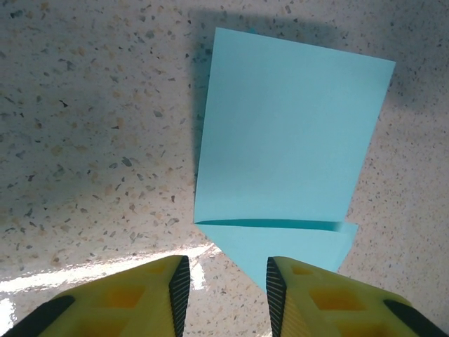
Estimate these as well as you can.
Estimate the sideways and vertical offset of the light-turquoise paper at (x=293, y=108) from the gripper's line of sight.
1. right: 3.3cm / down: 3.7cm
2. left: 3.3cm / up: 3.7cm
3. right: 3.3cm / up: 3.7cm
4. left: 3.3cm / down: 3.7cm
3. right: 3.3cm / up: 3.7cm
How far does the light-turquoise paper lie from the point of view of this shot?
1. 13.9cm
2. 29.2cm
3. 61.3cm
1. 13.9cm
